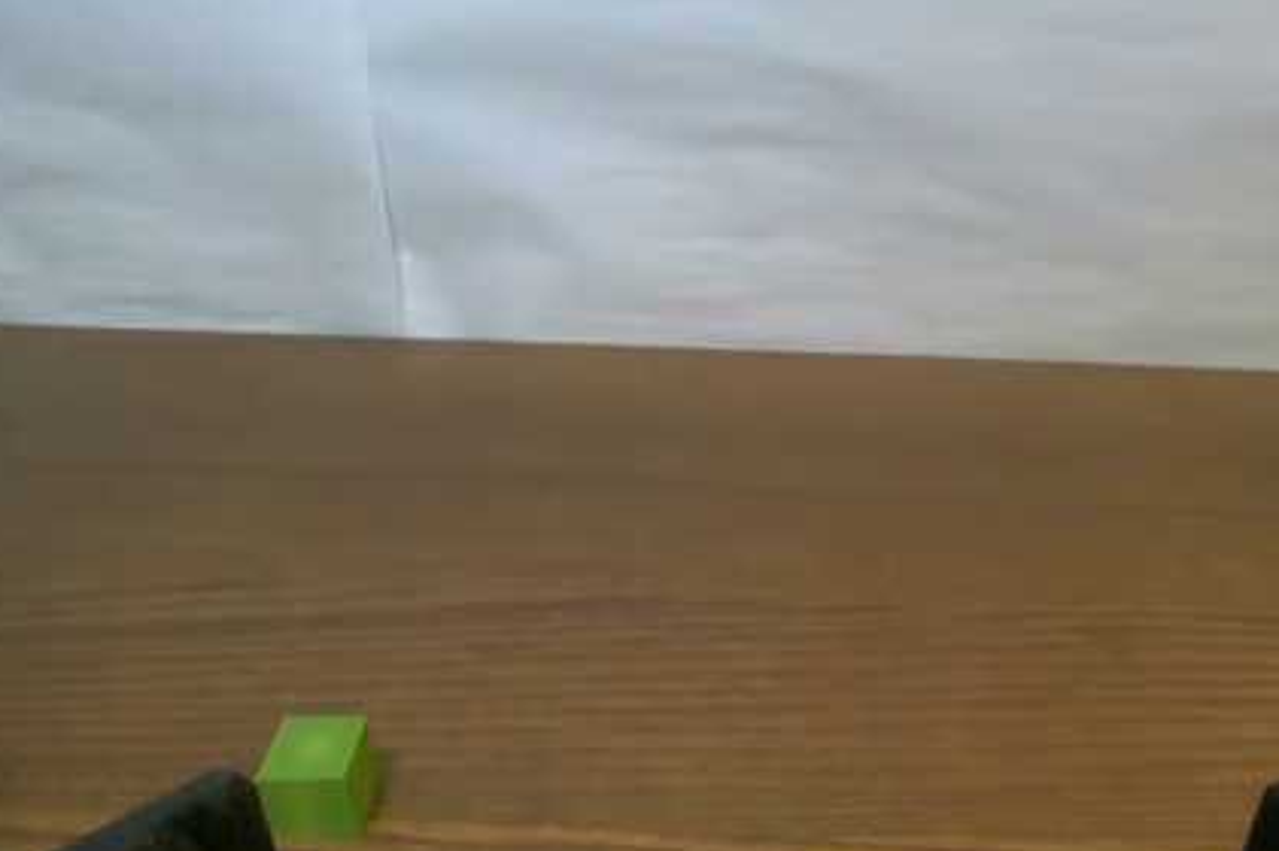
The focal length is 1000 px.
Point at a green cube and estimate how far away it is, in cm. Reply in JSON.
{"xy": [320, 776], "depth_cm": 29.6}
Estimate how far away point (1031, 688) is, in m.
0.373
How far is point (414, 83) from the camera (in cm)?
55.9
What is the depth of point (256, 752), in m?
0.336
